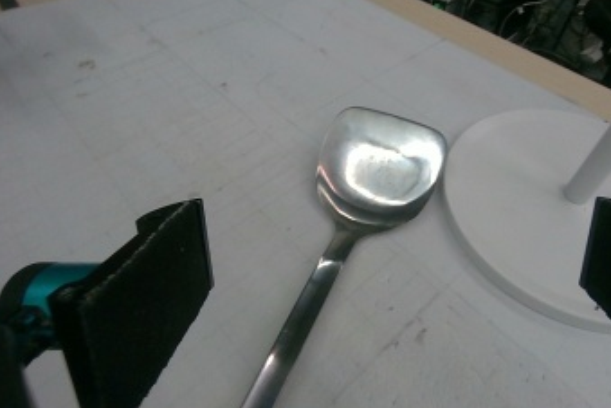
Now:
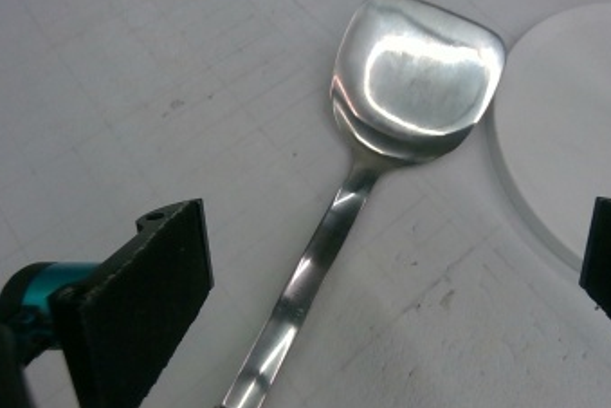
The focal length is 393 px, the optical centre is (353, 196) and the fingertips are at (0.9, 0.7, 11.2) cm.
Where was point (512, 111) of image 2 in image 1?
[460, 188]
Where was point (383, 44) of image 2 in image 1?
[354, 143]
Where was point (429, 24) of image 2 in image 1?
[388, 127]
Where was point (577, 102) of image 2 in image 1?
[508, 178]
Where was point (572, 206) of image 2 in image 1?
[518, 254]
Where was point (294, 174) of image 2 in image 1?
[288, 243]
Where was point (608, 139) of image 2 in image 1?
[536, 203]
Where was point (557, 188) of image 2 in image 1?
[503, 242]
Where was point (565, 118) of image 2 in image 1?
[501, 190]
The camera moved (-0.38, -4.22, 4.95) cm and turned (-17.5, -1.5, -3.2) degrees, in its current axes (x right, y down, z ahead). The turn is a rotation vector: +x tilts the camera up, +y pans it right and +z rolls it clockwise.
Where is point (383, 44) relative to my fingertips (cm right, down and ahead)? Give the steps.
In image 1: (354, 143)
Lens distortion: small
With the camera's turn undone = (354, 143) rotated by (17.5, 1.5, 3.2) degrees = (372, 12)
Shift in y = 12 - 44 = -32 px
Pixels from centre = 12 - 196 = -184 px
Depth = (focal length * move down - pixels from centre * move ahead) / shift = (393 * (-4.22) - (-184) * 4.95) / (-32) = (-1658.46 - (-910.8)) / (-32) = -747.66 / (-32) = 23.4 cm
Right of the camera = (x - centre x) * depth / focal length = (383 - 353) * 23.4 / 393 = 1.8 cm
Down from the camera = (y - centre y) * depth / focal length = (44 - 196) * 23.4 / 393 = -9.1 cm
Offset = (right, down, depth) - fingertips = (1.8, -9.1, 23.4) - (0.9, 0.7, 11.2) = (0.9, -9.8, 12.2) cm
If I closed now, would that point be between the fingertips? no
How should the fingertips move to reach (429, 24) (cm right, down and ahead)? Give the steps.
In image 1: (388, 127)
Lens distortion: small
With the camera's turn undone = (388, 127) rotated by (17.5, 1.5, 3.2) degrees = (411, -6)
Shift in y = -6 - 24 = -30 px
Pixels from centre = -6 - 196 = -202 px
Depth = (focal length * move down - pixels from centre * move ahead) / shift = (393 * (-4.22) - (-202) * 4.95) / (-30) = (-1658.46 - (-999.9)) / (-30) = -658.56 / (-30) = 22.0 cm
Right of the camera = (x - centre x) * depth / focal length = (429 - 353) * 22.0 / 393 = 4.3 cm
Down from the camera = (y - centre y) * depth / focal length = (24 - 196) * 22.0 / 393 = -9.6 cm
Offset = (right, down, depth) - fingertips = (4.3, -9.6, 22.0) - (0.9, 0.7, 11.2) = (3.4, -10.3, 10.8) cm
If I closed now, would that point be between the fingertips? no
